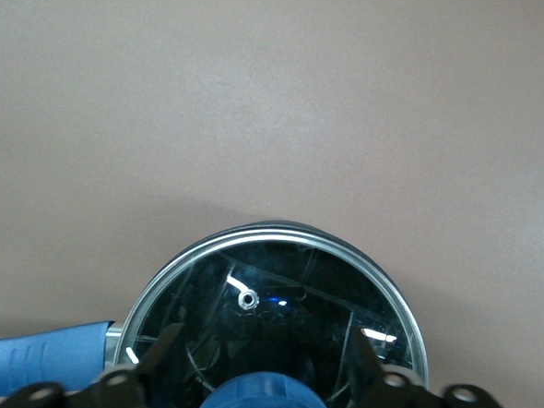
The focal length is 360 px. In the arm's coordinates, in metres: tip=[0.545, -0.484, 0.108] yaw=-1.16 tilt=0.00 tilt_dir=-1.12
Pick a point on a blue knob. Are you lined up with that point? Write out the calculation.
Blue knob: at (264, 399)
Going straight down, the gripper lands at: (270, 313)
Error right in the image ≈ 0.000 m
Error up in the image ≈ -0.014 m
Image right, in the arm's axes = (cos(yaw), sin(yaw)) = (cos(-1.16), sin(-1.16)) = (0.399, -0.917)
Image up, in the arm's axes = (-sin(yaw), cos(yaw)) = (0.917, 0.399)
Move = error right × image right + error up × image up = 0.000 × (0.399, -0.917) + (-0.014) × (0.917, 0.399) = (-0.013, -0.006) m
Goal = tip + move = (0.545, -0.484) + (-0.013, -0.006) = (0.532, -0.490) m
Length of the move = √((-0.013)² + (-0.006)²) = 0.014 m
Lined up (within 0.02 m)? 0.014 < 0.02, so yes
